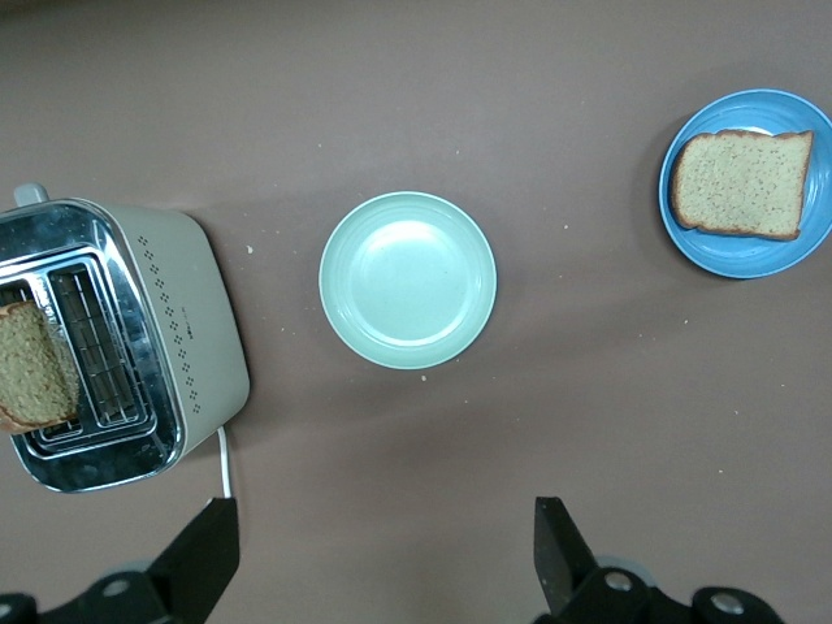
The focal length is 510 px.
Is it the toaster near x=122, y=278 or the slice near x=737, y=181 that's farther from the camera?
The slice, I'd say.

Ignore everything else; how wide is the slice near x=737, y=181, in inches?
The slice near x=737, y=181: about 5.4 inches.

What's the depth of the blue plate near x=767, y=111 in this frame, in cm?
53.6 centimetres from the camera.

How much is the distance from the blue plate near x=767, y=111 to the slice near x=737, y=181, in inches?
Approximately 3.2 inches.

